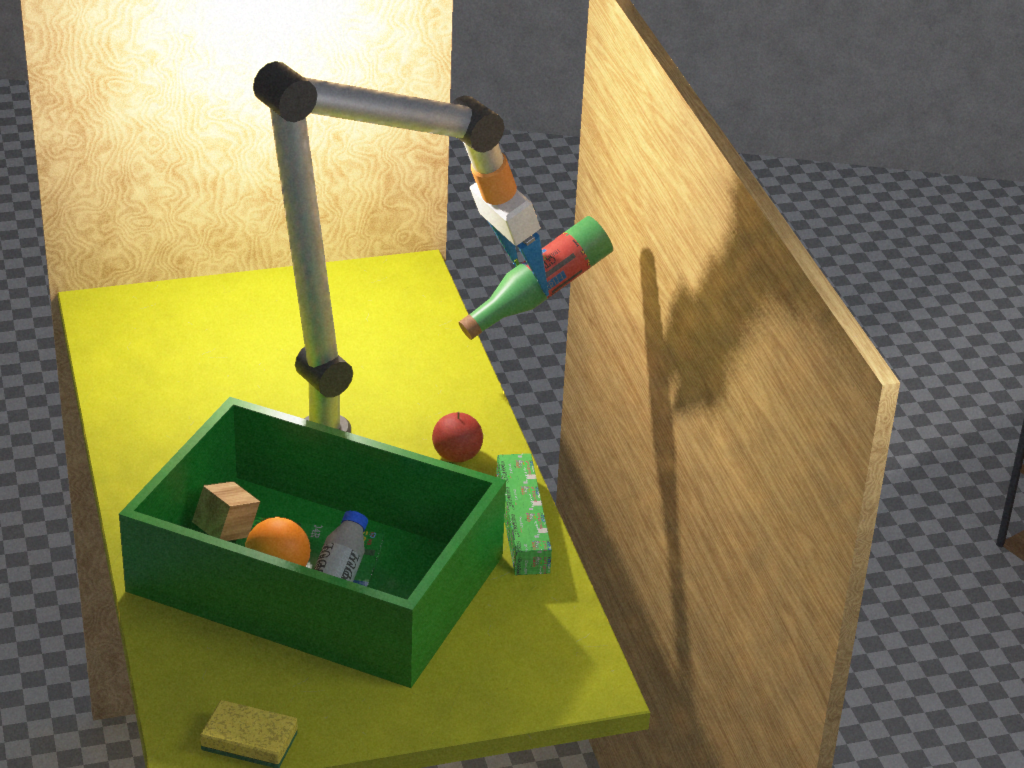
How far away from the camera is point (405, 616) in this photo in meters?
2.433

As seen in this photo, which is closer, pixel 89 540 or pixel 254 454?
pixel 254 454

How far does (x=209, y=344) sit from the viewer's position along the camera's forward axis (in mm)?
3033

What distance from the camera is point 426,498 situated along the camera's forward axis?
8.764ft

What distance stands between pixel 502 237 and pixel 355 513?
0.495 meters

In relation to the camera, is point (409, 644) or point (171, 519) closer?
point (409, 644)

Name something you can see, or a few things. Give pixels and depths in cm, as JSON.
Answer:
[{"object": "box", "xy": [524, 515], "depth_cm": 269.3}, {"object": "block", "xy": [225, 511], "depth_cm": 262.7}]

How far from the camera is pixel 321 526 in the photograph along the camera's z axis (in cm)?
270.0

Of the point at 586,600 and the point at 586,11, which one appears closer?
the point at 586,600

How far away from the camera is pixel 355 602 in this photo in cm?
245.4

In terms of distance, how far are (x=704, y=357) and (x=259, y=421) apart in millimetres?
577

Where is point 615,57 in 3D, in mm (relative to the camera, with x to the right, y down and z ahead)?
(144, -453, 3018)

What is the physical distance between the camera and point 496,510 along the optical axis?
8.577 ft

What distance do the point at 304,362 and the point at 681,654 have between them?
0.712 meters

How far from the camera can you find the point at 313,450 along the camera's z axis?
270.6cm

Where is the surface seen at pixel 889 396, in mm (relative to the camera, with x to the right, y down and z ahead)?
(396, 13, 2281)

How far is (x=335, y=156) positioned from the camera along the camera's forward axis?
10.229 ft

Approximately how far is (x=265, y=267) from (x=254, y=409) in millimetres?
523
